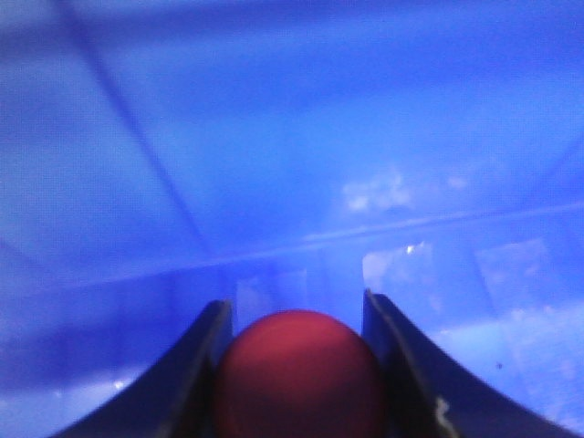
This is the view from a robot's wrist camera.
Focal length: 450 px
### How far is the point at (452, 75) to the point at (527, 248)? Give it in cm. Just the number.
11.2

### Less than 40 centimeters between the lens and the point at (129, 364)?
Yep.

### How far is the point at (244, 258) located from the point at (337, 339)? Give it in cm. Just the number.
11.2

